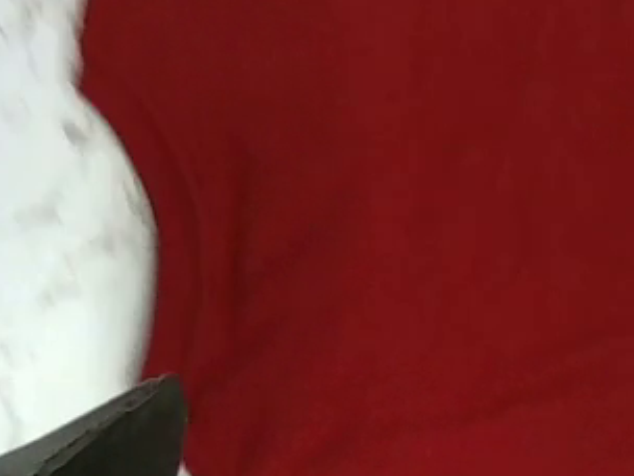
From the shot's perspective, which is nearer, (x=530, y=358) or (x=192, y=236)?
(x=192, y=236)

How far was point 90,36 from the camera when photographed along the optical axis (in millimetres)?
365

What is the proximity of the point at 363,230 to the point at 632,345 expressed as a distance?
0.17 m

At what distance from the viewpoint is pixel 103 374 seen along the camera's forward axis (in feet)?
1.21

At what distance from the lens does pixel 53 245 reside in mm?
362

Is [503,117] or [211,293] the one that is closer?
[211,293]

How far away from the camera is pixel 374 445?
0.40 m

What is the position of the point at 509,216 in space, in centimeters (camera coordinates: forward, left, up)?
(41.8, -10.0, 1.1)

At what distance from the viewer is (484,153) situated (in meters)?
0.41

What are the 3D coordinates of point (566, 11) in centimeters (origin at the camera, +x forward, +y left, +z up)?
(42.9, -13.2, 12.0)

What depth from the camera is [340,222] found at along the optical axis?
1.291 feet

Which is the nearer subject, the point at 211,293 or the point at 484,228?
the point at 211,293

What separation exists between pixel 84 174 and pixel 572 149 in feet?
0.80

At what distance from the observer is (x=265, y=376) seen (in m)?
0.38

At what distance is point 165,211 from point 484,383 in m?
0.18

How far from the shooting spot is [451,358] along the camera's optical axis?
411 millimetres

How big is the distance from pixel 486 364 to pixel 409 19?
0.18 metres

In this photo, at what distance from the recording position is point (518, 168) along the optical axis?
419mm

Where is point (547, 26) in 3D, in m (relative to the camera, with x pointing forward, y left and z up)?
(0.425, -0.121, 0.111)

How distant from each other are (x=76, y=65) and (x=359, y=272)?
0.15m

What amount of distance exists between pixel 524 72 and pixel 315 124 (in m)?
0.12
